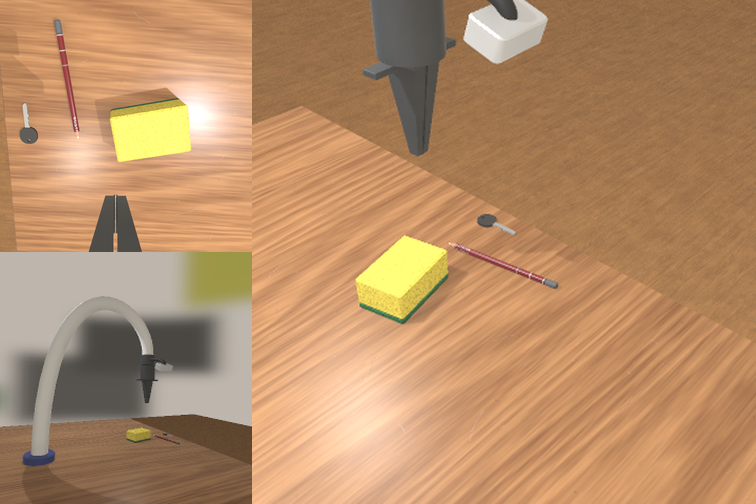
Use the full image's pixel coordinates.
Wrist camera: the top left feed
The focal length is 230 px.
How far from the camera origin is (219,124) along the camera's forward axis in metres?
0.302

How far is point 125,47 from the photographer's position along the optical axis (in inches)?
10.43

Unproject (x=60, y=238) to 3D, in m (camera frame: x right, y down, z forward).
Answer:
(-0.103, 0.176, 0.354)

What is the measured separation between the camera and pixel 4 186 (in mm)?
1232

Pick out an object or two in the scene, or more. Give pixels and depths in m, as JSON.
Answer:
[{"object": "key", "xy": [27, 129], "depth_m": 0.289}, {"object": "pen", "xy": [66, 75], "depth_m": 0.265}, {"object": "sponge", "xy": [150, 129], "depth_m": 0.259}]

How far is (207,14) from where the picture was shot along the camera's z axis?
0.258 m

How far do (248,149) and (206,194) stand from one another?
0.084 m

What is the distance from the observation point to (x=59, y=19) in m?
0.252

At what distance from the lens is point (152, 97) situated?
28.6cm

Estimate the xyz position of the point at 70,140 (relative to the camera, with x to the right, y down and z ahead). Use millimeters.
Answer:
(-73, 18, 300)

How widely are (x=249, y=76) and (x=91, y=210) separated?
274 millimetres

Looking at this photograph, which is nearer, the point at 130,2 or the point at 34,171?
the point at 130,2

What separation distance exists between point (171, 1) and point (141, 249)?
1.141 feet

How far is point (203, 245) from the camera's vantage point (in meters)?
0.369

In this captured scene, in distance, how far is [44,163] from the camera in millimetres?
310

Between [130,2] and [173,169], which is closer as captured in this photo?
[130,2]

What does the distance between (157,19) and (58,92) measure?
14.1cm

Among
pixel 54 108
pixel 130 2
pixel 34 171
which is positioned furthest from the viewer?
pixel 34 171
